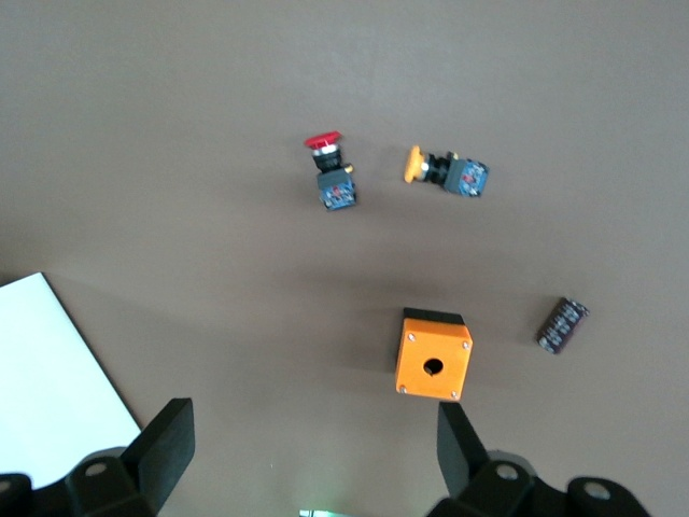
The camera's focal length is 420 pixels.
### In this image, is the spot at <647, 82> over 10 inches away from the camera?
yes

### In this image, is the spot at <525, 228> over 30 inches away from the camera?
no

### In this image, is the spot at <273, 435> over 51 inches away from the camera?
no

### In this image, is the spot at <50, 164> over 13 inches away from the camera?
yes

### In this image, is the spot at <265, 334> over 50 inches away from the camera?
no

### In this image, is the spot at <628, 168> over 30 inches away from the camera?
no

